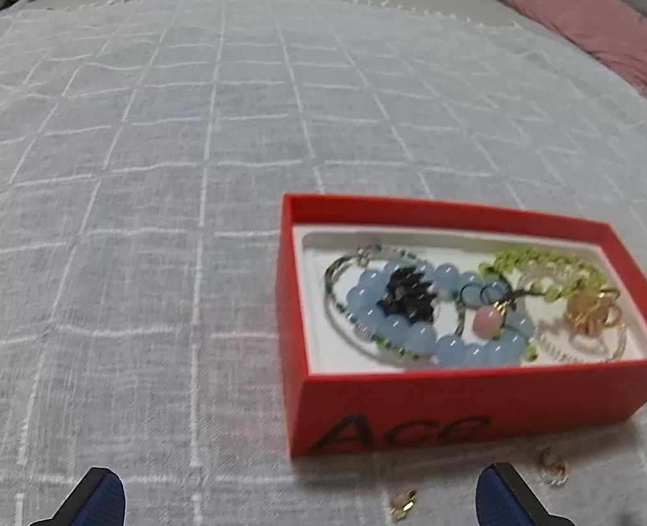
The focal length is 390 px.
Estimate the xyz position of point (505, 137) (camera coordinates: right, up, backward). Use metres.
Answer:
(0.168, 0.120, -0.396)

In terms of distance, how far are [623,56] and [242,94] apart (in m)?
0.915

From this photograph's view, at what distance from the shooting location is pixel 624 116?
0.532 metres

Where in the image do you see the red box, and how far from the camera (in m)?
[462,408], 0.154 m

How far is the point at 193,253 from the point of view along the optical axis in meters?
0.233

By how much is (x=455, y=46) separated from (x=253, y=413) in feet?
2.012

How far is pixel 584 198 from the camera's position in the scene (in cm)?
34.4

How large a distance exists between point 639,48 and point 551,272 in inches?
40.21

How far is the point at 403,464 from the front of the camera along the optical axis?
0.550 ft

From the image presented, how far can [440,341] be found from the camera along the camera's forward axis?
0.170 metres

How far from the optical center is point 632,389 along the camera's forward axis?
0.167 metres

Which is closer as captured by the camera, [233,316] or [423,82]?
[233,316]

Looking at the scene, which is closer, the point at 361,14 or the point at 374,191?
the point at 374,191

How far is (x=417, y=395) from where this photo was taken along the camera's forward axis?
0.143m

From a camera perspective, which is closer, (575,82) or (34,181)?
(34,181)

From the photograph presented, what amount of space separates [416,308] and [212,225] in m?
0.129

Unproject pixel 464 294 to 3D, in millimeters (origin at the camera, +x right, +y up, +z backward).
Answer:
(59, -12, -187)

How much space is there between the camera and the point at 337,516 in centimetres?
14.9
